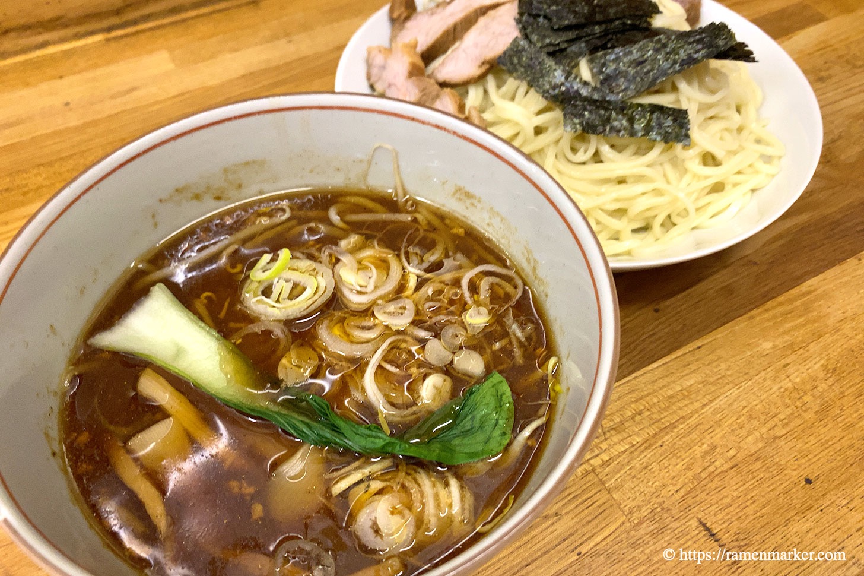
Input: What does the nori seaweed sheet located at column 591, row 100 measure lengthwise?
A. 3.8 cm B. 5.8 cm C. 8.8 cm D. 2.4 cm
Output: C
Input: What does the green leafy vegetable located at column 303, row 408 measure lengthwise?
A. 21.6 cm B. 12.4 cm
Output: B
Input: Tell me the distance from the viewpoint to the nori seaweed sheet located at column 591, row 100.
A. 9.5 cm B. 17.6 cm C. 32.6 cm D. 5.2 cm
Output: C
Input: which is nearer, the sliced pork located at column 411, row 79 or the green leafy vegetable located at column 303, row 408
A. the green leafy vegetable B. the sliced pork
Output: A
